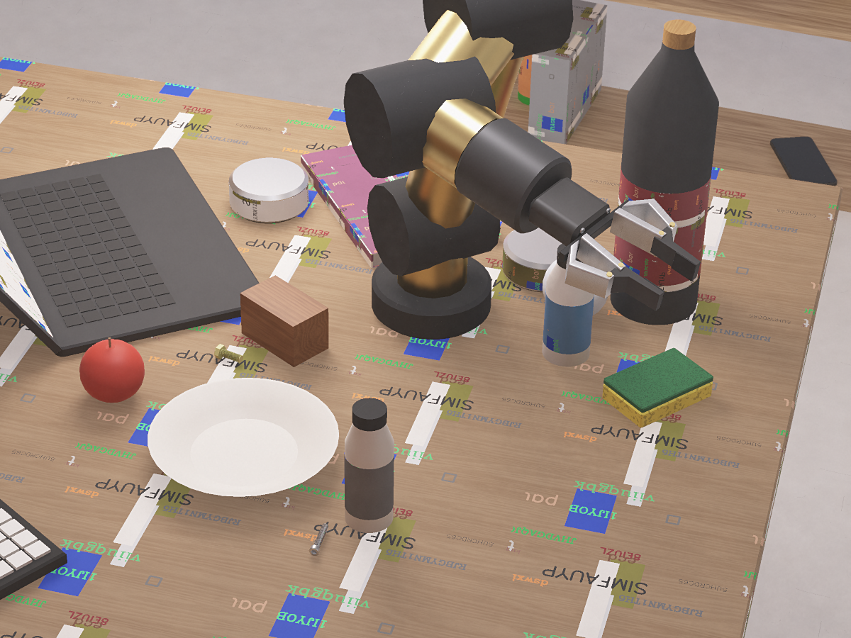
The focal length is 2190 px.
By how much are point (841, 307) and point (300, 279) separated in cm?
129.1

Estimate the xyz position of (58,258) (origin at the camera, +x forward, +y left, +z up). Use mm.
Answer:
(2244, 376, 62)

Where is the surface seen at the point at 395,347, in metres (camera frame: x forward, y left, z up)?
(2.151, 0.030, -0.028)

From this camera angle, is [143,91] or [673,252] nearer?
[673,252]

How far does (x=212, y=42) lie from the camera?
12.897 ft

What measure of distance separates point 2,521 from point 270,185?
0.566m

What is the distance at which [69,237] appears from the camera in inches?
89.63

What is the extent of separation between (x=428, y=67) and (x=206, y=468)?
1.402 feet

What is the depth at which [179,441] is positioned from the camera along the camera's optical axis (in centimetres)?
201.0

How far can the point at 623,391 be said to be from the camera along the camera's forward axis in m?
2.059

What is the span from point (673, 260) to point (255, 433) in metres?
0.465

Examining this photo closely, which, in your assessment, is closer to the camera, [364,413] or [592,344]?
[364,413]

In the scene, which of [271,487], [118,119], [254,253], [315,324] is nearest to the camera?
[271,487]

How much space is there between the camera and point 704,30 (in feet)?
13.147

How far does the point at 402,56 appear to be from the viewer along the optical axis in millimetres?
3904

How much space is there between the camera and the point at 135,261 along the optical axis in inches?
88.29

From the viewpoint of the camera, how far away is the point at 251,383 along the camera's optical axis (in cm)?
206.3
